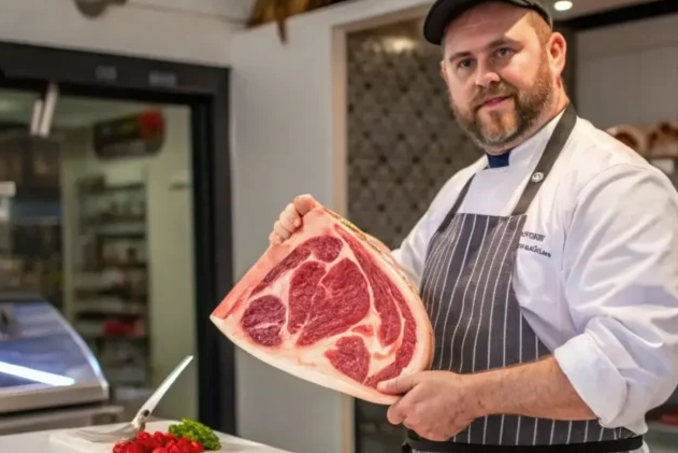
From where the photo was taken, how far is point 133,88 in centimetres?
416

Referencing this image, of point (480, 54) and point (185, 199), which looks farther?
point (185, 199)

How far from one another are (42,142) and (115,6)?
63 centimetres

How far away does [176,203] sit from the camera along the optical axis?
14.9 feet

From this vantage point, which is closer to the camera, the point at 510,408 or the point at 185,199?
the point at 510,408

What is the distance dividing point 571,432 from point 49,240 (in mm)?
2887

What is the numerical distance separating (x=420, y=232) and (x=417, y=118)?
5.86ft

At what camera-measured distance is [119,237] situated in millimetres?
4438

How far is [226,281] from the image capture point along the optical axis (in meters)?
4.45

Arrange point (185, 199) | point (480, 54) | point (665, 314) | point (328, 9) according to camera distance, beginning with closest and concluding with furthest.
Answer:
point (665, 314) < point (480, 54) < point (328, 9) < point (185, 199)

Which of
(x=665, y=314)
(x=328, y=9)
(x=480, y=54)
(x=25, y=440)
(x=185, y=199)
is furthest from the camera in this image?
(x=185, y=199)

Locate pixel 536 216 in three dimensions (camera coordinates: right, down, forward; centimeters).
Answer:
(38, -2, 189)

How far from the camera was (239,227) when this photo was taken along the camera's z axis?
4.44m

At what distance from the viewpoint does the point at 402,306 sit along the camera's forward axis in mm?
1820

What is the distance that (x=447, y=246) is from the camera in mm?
2092

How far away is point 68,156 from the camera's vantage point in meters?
4.27

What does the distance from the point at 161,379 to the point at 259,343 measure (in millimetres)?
2636

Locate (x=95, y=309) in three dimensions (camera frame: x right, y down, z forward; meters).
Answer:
(-1.05, 0.36, 4.35)

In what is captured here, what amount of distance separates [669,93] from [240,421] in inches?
91.7

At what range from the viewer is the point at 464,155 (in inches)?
162

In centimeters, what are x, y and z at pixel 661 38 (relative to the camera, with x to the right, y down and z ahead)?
(132, -77, 400)

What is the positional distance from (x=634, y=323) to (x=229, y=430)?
312cm
